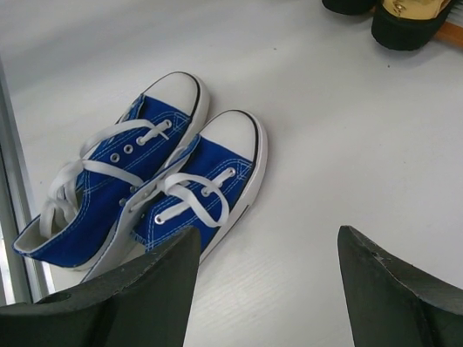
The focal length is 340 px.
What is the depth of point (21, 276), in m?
0.370
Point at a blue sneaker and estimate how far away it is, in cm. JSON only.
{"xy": [80, 226], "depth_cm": 31.3}
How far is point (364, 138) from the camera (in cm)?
38.6
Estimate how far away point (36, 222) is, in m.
0.309
